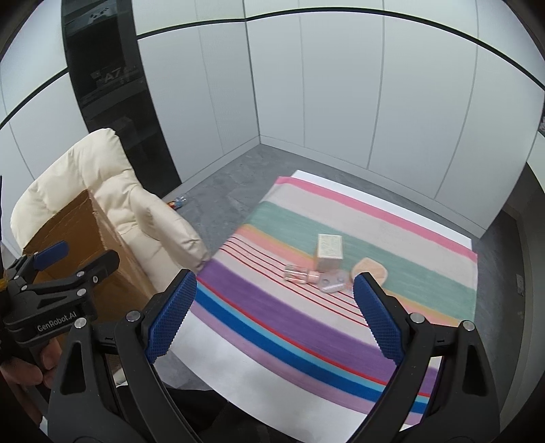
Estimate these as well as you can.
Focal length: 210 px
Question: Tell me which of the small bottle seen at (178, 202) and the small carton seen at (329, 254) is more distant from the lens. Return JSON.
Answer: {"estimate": "small bottle"}

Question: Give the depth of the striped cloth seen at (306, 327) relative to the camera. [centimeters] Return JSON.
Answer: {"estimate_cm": 30.5}

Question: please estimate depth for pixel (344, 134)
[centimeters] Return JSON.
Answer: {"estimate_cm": 115.4}

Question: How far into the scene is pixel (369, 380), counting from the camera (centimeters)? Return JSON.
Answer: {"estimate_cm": 22.4}

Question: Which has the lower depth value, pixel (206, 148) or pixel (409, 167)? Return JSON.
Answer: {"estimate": "pixel (409, 167)"}

